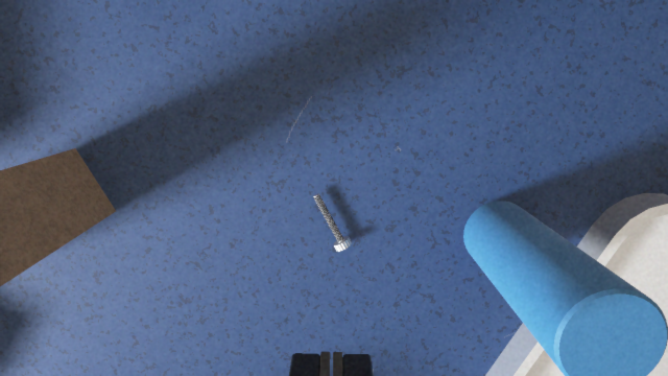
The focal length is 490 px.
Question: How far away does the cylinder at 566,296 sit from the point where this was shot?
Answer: Depth: 4.8 inches.

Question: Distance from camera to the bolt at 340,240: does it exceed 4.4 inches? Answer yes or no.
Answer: Yes

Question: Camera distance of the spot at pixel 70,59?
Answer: It's roughly 7.2 inches from the lens.

